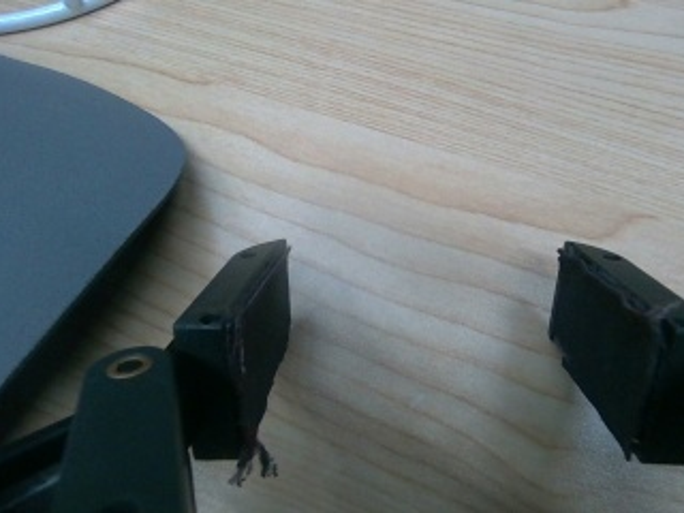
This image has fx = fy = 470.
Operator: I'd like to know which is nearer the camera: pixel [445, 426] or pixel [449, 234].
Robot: pixel [445, 426]
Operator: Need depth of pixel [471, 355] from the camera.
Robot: 10.7 centimetres
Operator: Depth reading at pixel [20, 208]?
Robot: 11.7 centimetres
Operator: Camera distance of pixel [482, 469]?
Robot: 9.5 centimetres
